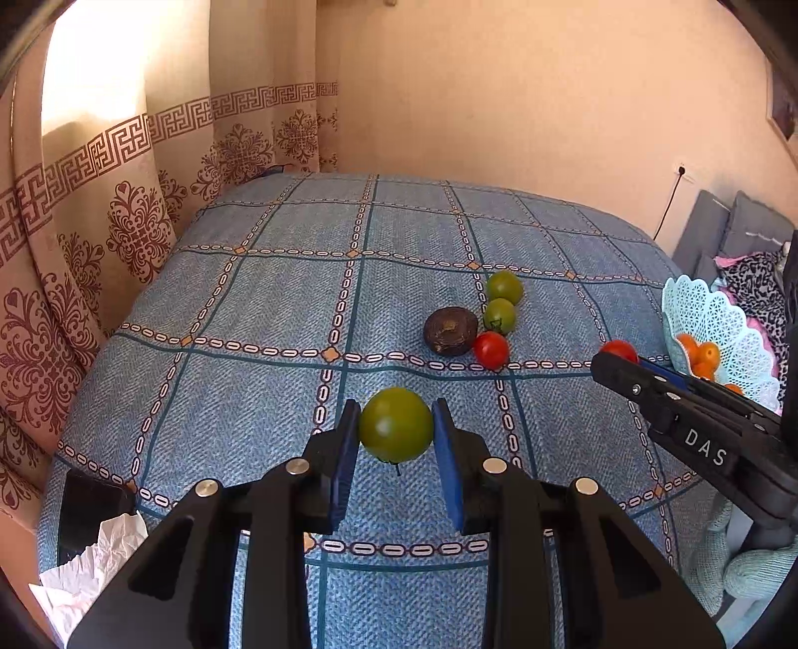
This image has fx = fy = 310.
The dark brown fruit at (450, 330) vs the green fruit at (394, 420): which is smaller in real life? The green fruit.
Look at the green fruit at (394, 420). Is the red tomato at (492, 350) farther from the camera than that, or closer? Farther.
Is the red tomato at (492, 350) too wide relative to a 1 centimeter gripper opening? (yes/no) Yes.
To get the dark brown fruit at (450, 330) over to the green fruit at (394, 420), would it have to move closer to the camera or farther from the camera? Closer.
